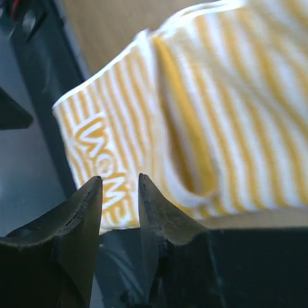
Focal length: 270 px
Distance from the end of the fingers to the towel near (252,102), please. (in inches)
5 in
